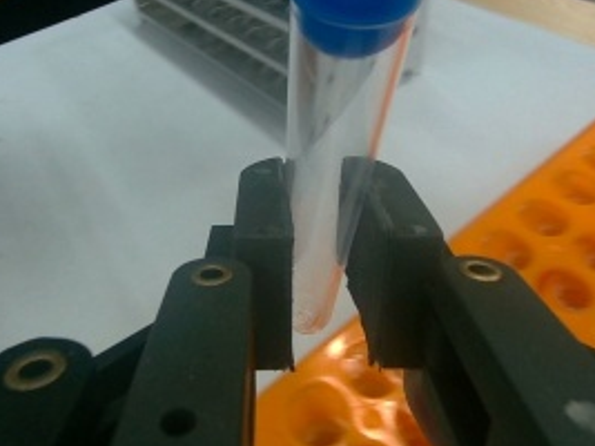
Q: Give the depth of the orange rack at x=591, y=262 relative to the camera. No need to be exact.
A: around 0.17 m
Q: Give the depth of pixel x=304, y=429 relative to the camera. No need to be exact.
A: around 0.15 m
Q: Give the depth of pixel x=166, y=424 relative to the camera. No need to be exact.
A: around 0.05 m
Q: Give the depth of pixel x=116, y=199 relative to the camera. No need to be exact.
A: around 0.28 m
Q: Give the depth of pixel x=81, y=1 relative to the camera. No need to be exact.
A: around 0.47 m
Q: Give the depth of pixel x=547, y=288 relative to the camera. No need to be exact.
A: around 0.17 m
